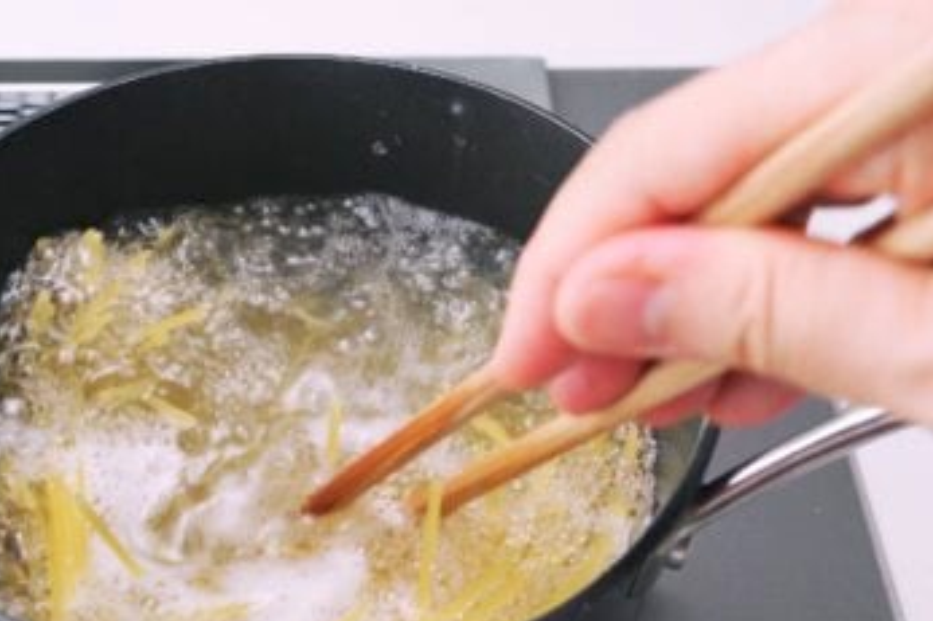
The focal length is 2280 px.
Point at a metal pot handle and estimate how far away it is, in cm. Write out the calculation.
Location: (775, 471)
Edges: (657, 552), (885, 412)
Span in pixels = √((885 - 657)² + (552 - 412)²) = 268 px
Real span ≈ 6.2 cm
Distance from the camera = focal length · real span / span in pixels = 2280 · 6.2 / 268 = 52.7 cm
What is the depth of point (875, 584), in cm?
68.3
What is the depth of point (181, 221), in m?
0.668
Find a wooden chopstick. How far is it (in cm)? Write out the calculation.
Location: (407, 442)
Edges: (305, 512), (493, 380)
Span in pixels = √((493 - 305)² + (512 - 380)²) = 230 px
Real span ≈ 5.4 cm
Distance from the camera = focal length · real span / span in pixels = 2280 · 5.4 / 230 = 53.5 cm
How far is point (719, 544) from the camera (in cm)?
69.1
